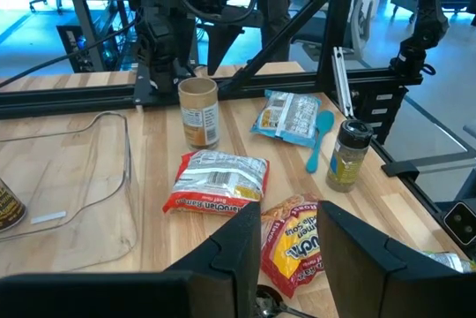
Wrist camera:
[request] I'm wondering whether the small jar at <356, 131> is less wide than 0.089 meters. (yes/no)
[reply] Yes.
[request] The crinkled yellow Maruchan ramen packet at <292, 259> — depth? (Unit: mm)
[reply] 297 millimeters.
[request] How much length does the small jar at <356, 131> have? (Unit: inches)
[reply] 4.3 inches.
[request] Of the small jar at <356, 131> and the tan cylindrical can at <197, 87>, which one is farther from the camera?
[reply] The tan cylindrical can.
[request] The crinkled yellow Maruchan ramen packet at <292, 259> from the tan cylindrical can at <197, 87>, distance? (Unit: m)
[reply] 0.301 meters.
